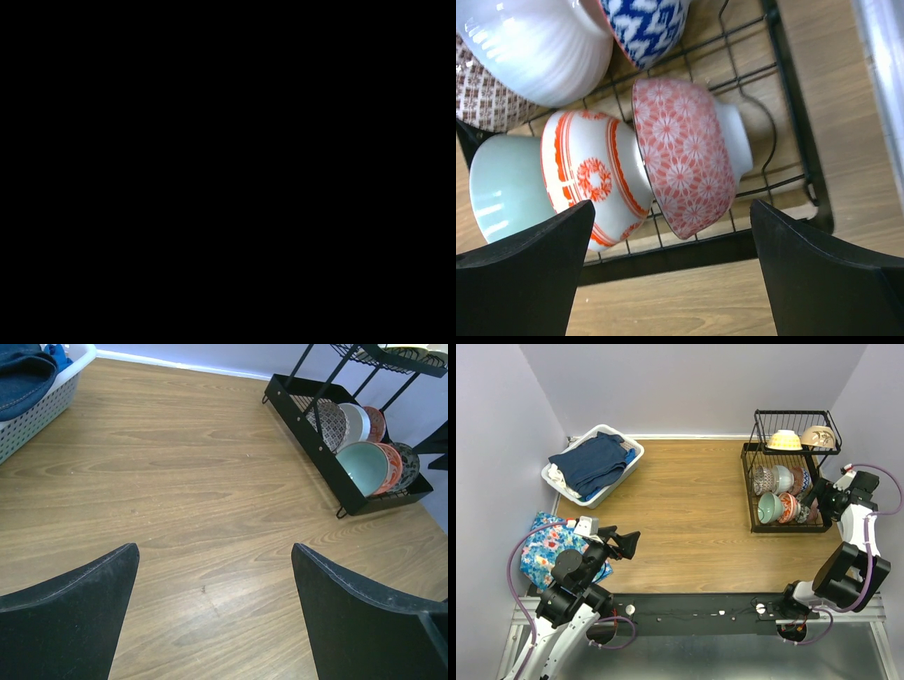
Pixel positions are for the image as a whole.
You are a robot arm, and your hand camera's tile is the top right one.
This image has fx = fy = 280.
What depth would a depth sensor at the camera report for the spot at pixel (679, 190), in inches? 5.8 in
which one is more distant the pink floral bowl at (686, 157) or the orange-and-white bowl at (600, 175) the orange-and-white bowl
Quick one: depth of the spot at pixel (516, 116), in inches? 9.2 in
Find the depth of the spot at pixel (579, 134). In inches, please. 7.0 in
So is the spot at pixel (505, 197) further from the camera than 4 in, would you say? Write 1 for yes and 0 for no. 1
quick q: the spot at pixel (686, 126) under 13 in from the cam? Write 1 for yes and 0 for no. 1
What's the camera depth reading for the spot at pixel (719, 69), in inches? 9.6 in
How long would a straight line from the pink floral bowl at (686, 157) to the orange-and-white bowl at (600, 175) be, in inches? 2.4 in
